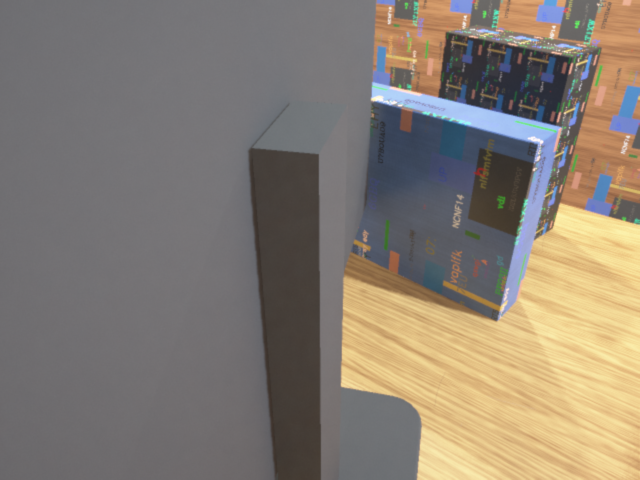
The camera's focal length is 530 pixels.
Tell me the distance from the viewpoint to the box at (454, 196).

about 502 mm

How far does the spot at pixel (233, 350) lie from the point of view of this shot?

about 204 mm

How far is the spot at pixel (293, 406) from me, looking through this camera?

about 264 mm

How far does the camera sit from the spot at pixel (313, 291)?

about 222 mm

